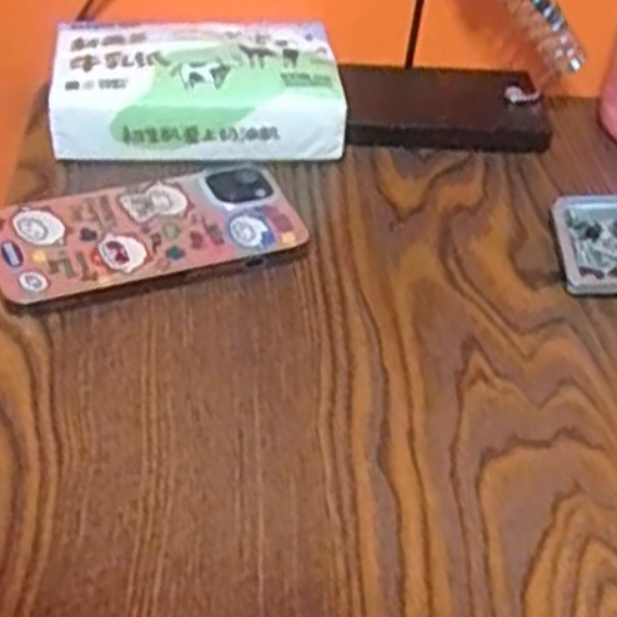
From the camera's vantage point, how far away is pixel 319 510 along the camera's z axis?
355 mm

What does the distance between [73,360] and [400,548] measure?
0.152 meters

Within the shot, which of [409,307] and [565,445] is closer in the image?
[565,445]

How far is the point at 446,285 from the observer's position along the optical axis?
0.452 metres

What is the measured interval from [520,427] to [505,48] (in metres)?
0.247

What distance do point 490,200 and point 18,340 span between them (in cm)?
23.7

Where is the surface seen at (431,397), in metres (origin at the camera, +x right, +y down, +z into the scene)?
(0.049, 0.036, 0.398)

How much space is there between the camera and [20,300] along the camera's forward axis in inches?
16.73

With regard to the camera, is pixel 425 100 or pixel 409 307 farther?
pixel 425 100

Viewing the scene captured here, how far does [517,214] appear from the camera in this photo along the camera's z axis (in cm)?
49.2

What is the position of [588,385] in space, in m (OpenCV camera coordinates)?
(0.115, 0.032, 0.415)

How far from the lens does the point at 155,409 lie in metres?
0.380

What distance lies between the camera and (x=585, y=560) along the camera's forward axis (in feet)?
1.147

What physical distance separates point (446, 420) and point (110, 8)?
0.274 m

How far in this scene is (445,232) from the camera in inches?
18.85

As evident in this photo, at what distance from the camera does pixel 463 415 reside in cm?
39.4

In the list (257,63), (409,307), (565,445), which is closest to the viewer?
(565,445)

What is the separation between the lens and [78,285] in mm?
426

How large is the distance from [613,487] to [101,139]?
0.924 feet

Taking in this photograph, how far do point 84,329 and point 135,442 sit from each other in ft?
0.221

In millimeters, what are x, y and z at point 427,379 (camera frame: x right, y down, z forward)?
(48, 29, 406)

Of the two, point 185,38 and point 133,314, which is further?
point 185,38

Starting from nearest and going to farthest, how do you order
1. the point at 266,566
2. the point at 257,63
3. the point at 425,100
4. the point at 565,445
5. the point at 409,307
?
the point at 266,566 < the point at 565,445 < the point at 409,307 < the point at 257,63 < the point at 425,100
